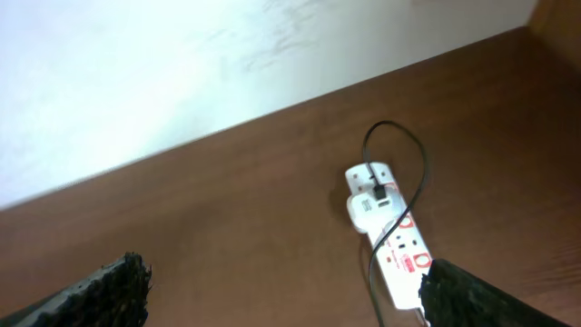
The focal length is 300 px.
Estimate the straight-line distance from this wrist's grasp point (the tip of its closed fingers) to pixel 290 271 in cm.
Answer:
36.2

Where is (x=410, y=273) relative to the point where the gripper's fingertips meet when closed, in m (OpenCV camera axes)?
(0.155, 0.106, 0.274)

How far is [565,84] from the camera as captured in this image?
48.8cm

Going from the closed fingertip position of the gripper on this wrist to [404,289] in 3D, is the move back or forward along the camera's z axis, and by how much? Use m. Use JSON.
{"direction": "forward", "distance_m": 0.267}

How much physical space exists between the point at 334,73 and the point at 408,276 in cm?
38.2

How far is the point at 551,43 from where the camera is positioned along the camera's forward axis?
0.532 metres

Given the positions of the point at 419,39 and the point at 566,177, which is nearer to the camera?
the point at 566,177

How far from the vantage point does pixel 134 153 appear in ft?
2.007

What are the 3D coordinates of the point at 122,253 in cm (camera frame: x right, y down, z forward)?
(-29.4, 16.2, 51.8)

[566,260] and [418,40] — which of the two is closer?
[566,260]

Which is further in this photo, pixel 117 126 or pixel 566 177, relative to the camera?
pixel 117 126

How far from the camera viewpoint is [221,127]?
615 mm

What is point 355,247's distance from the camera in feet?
1.411

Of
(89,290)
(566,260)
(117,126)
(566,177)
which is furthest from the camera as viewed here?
(117,126)

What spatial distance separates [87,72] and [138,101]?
8.5cm

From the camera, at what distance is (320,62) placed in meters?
0.545

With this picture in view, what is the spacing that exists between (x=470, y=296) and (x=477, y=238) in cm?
39.6

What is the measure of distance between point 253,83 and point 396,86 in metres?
0.277

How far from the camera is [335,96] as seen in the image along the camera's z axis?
1.957ft

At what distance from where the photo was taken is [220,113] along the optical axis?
22.95 inches

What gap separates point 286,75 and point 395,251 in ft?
1.161

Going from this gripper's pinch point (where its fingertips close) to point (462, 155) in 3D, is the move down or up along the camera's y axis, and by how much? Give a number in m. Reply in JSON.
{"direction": "up", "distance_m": 0.045}

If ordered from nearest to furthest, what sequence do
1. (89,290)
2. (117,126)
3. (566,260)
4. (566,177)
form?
1. (89,290)
2. (566,260)
3. (566,177)
4. (117,126)

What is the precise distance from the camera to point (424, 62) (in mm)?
589

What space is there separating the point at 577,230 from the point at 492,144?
0.152 metres

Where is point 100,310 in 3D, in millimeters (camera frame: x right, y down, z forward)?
(-47, 37, 74)

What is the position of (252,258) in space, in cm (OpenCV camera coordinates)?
(-5.4, 14.9, 45.8)
